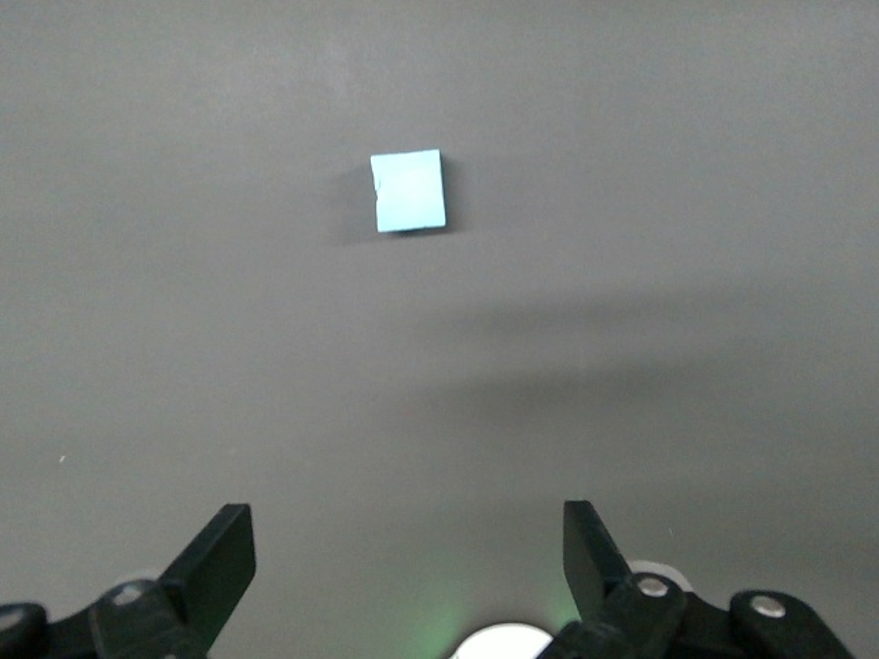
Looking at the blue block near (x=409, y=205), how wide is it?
5.5 cm

